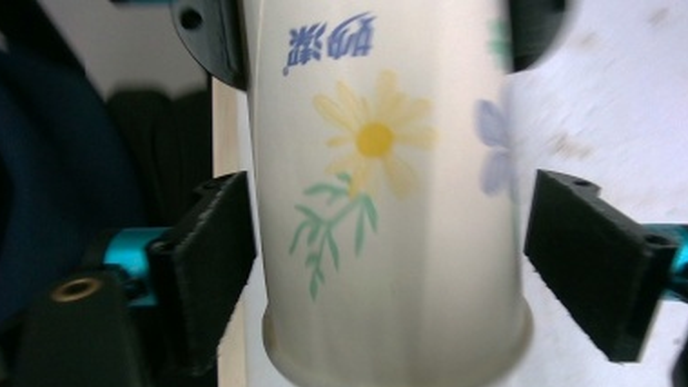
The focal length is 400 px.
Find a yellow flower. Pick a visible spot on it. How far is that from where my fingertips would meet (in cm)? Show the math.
Where the fingertips would meet: at (390, 240), depth ≈ 11.2 cm
Yellow flower: at (380, 124), depth ≈ 7.5 cm
Forward = object depth - fingertip depth = 7.5 - 11.2 = -3.7 cm
Right of the fingertips ≈ -0.5 cm
Down from the fingertips ≈ -2.4 cm
Total distance = √(forward² + right² + down²) = √((-3.7)² + (-0.5)² + (-2.4)²) = 4.4 cm
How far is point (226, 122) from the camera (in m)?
0.21
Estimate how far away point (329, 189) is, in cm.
7.9
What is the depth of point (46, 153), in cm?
23.6
